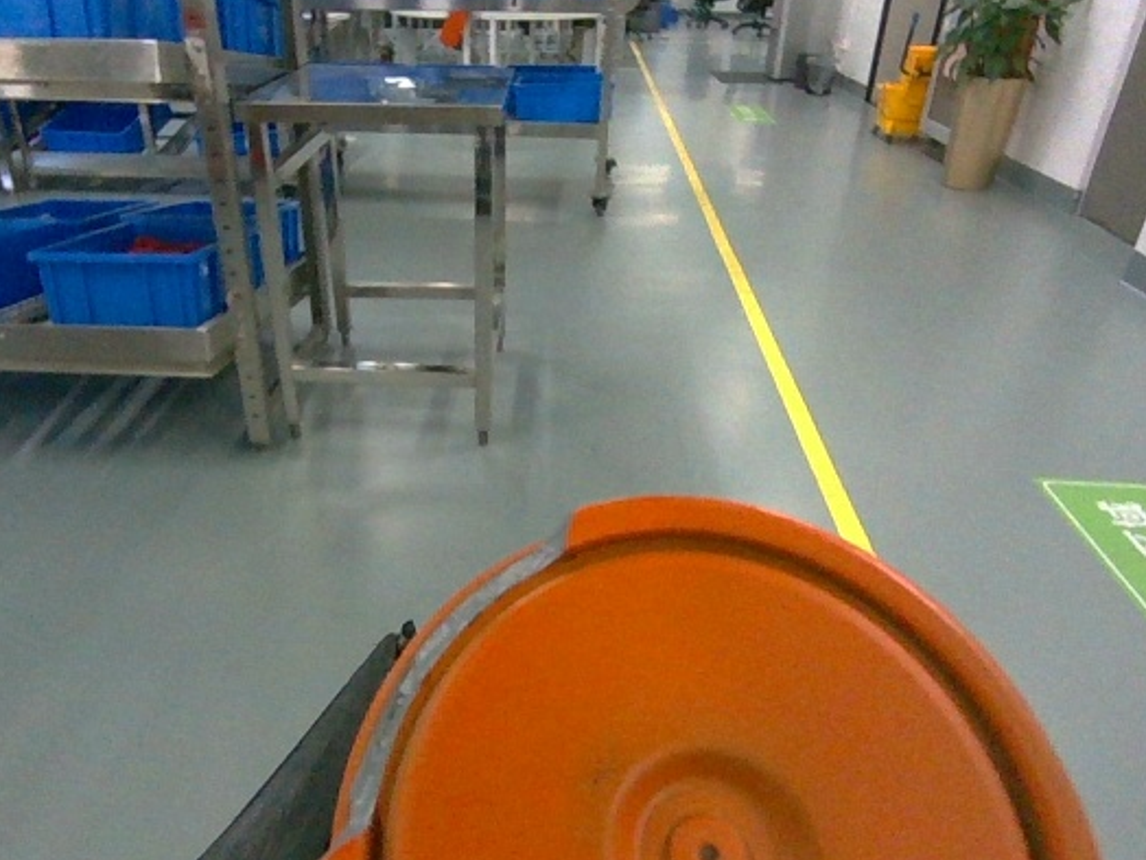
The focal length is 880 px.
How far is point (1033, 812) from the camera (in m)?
0.07
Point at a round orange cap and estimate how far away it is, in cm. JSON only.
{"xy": [729, 769], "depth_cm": 7.5}
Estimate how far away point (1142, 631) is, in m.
1.60
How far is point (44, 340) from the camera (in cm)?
184.6
